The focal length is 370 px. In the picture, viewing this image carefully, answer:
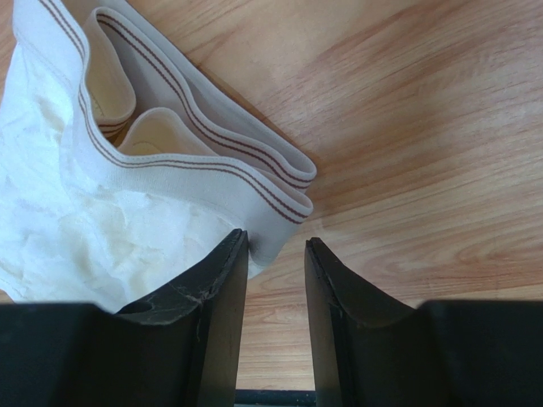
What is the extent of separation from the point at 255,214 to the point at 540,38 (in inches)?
4.25

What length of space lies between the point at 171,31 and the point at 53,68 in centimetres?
5.3

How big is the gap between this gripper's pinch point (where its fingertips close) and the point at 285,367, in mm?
99

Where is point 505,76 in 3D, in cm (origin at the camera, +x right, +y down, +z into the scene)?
(7.3, -4.0, 11.1)

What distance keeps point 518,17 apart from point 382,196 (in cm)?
7.1

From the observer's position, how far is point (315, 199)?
155mm

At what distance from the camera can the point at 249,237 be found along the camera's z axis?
152mm

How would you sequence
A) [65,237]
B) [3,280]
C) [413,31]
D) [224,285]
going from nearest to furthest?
[224,285] < [413,31] < [65,237] < [3,280]

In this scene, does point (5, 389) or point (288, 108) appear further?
point (288, 108)

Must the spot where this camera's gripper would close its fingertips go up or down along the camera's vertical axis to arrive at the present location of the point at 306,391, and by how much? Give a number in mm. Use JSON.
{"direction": "down", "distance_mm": 95}

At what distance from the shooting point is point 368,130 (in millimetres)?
134

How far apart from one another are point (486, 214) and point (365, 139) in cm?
5.2

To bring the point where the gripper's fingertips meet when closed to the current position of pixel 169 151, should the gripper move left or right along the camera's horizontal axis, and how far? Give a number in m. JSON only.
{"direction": "left", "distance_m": 0.044}

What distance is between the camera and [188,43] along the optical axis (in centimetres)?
14.6

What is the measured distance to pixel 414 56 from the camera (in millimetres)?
118

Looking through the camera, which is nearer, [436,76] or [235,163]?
[436,76]

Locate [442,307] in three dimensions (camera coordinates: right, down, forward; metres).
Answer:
(0.016, 0.010, 0.034)

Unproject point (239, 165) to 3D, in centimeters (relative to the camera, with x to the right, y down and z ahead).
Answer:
(-1.2, -1.4, 13.9)

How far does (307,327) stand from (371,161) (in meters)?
0.097

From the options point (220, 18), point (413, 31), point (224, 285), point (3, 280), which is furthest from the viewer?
point (3, 280)

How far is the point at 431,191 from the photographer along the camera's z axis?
5.32 inches

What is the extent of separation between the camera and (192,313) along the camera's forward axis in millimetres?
70

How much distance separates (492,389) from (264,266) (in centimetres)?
13.8

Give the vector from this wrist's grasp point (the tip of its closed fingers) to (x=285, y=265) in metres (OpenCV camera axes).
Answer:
(0.005, 0.014, 0.028)

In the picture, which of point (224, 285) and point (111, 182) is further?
point (111, 182)

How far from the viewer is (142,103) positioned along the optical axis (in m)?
0.158

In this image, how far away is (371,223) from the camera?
150 millimetres
